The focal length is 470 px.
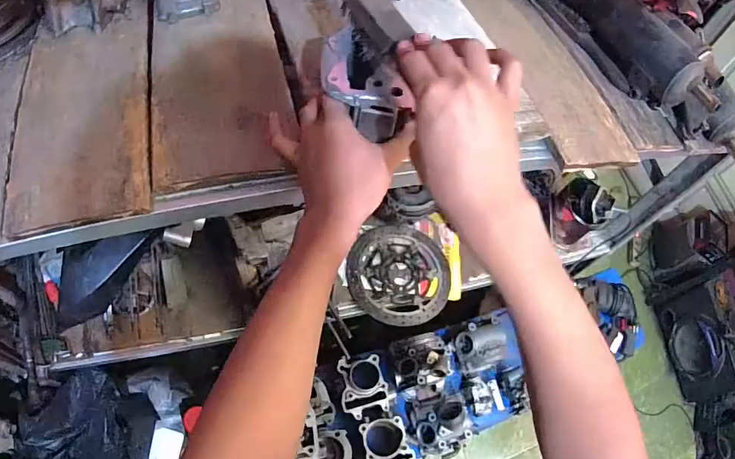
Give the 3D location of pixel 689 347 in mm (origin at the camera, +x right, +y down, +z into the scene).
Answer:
(1436, 483, 1640)

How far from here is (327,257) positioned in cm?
39.6

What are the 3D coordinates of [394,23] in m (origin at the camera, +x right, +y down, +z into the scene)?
(0.027, -0.190, 0.399)

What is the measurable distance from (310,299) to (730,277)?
2005 millimetres

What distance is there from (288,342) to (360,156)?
179 mm

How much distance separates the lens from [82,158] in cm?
43.3

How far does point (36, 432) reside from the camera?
2.861 ft

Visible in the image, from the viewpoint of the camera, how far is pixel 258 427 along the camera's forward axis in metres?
0.313

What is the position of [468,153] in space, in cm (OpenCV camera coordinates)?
(6.9, -5.2, 31.0)

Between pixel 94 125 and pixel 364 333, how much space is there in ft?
3.452

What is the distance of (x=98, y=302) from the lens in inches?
29.77

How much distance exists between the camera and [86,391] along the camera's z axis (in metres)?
0.985

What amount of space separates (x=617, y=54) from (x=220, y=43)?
666 mm

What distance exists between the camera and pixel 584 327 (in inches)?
11.70

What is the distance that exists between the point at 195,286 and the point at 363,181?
65.7 cm

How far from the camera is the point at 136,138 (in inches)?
18.16

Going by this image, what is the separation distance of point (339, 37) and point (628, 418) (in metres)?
0.436

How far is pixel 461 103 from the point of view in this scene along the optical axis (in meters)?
0.310
